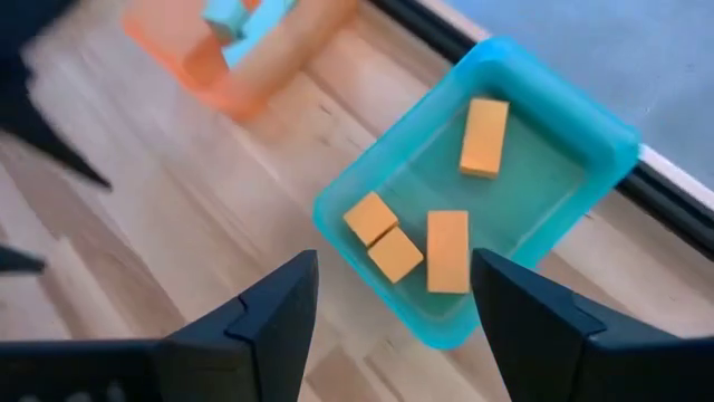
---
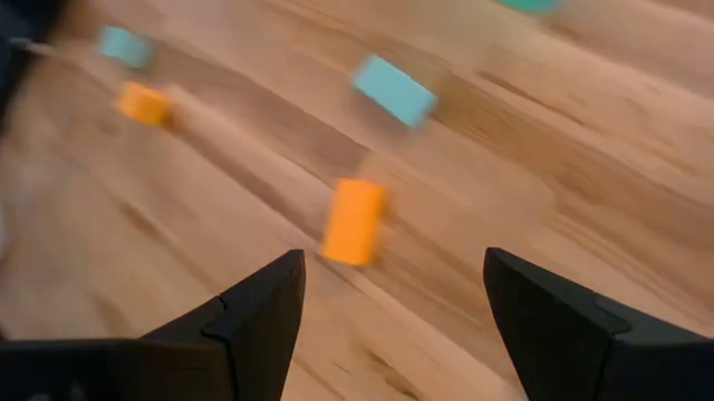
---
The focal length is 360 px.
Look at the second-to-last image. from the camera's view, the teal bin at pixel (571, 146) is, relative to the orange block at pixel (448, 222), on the right.
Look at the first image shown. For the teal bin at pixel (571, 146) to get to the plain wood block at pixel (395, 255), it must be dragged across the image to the left.
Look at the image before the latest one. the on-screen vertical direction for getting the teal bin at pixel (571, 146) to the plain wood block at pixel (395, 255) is down
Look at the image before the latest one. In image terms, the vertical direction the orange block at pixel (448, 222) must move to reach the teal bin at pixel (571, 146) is up.
